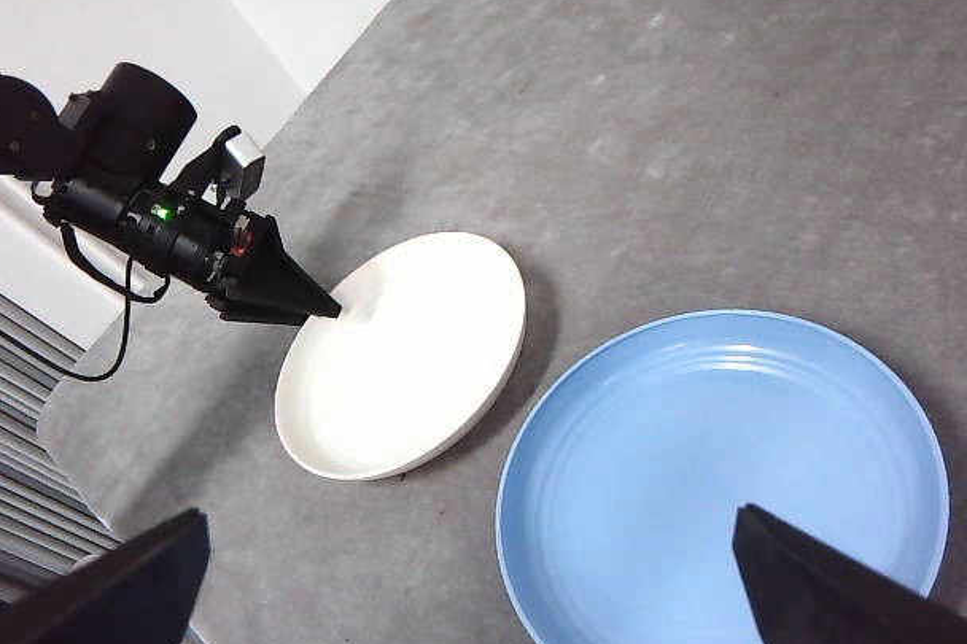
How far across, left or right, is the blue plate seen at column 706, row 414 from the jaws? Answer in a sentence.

Laterally, the blue plate seen at column 706, row 414 lies away from the gripper tips by 11.9 centimeters right.

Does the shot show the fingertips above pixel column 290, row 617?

Yes.

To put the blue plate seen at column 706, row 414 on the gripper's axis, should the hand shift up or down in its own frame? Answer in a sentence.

In the tool frame, pointing straight at the blue plate seen at column 706, row 414 requires the gripper to move down.

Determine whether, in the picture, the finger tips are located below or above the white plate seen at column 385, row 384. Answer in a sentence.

The finger tips appear below the white plate seen at column 385, row 384 in the picture.

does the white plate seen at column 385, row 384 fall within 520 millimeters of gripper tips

Yes

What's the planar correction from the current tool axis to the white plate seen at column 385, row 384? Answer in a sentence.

The in-plane displacement from the gripper axis to the white plate seen at column 385, row 384 amounts to 5.9 centimeters left and 12.6 centimeters down.

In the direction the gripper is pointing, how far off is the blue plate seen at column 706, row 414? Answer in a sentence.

Ignoring sideways offset, the blue plate seen at column 706, row 414 is ahead of the fingertips along the tool axis by 22.4 centimeters.

